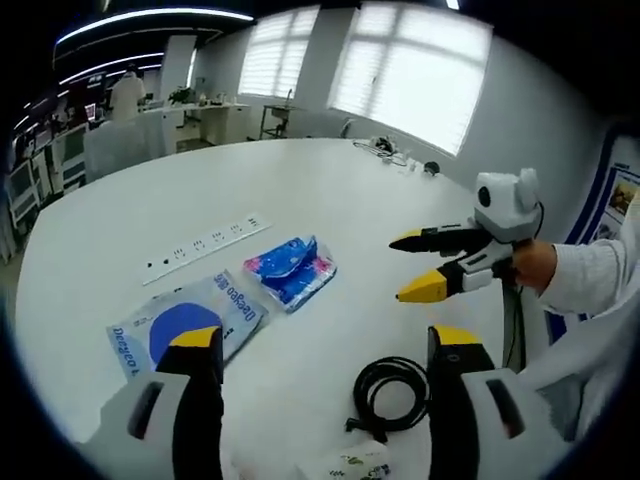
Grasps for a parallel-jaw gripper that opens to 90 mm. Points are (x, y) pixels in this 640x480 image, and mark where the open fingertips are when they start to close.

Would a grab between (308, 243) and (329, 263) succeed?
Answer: No

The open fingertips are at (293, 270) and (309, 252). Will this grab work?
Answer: No

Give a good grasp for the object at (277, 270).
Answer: [[289, 252], [311, 274]]

